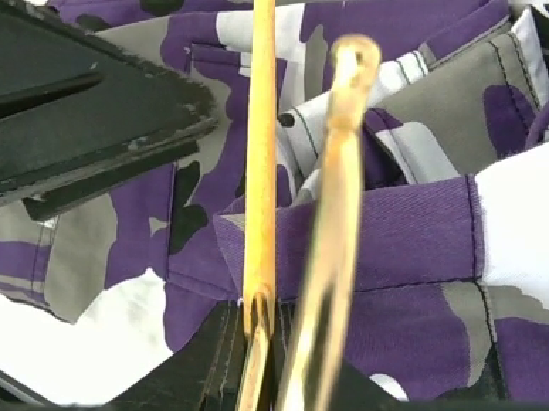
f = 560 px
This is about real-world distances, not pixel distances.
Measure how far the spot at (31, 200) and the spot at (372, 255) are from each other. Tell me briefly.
About 14.4cm.
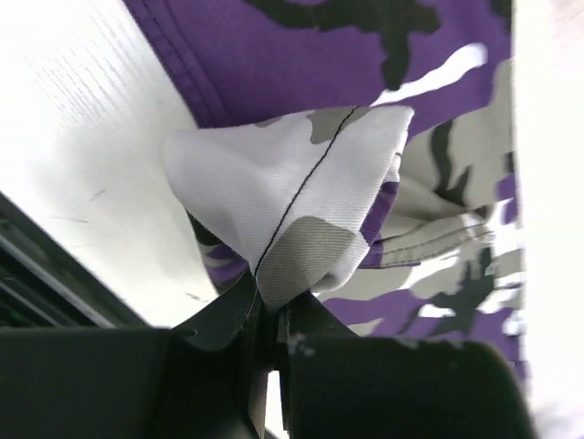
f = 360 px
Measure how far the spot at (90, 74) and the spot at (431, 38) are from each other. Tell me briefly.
About 17.1cm.
